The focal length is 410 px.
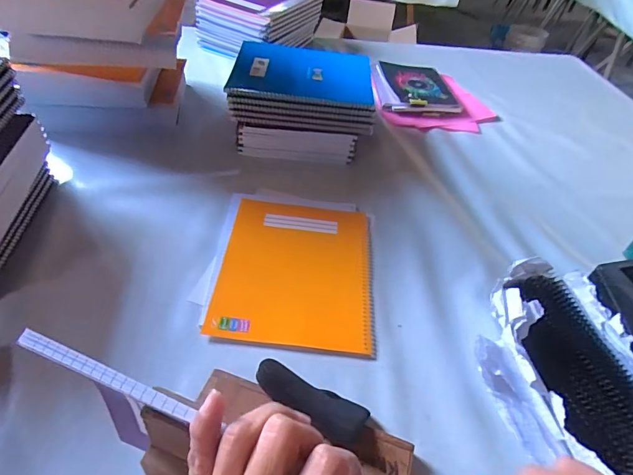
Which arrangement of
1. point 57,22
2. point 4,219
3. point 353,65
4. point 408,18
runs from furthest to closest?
point 408,18 → point 353,65 → point 57,22 → point 4,219

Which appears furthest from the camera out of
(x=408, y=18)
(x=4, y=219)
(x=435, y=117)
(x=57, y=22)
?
(x=408, y=18)

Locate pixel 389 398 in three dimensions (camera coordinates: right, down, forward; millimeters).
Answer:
(80, 176, 443)

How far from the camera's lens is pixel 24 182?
1.692 feet

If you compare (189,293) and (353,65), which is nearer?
(189,293)

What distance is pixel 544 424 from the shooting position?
0.414m

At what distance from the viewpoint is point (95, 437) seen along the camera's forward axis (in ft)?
1.284

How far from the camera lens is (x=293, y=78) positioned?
2.323 ft

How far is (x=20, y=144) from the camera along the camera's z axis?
1.641 feet

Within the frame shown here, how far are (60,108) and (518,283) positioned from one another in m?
0.741

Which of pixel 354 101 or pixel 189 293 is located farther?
pixel 354 101

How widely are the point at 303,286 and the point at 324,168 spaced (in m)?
0.300

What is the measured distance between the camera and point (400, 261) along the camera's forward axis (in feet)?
1.942

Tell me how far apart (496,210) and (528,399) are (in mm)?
339

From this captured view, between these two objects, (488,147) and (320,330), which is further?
(488,147)

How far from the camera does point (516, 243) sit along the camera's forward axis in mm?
624

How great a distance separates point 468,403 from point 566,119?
0.822m

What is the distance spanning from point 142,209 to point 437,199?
0.474 meters

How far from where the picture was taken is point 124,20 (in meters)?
0.610

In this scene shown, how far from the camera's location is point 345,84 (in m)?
0.716

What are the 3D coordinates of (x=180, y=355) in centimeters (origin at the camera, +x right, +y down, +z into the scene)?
(-15.2, 13.2, 45.4)

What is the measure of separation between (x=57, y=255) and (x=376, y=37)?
2.014 metres

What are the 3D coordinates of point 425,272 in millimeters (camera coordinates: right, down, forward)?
(155, 50, 580)
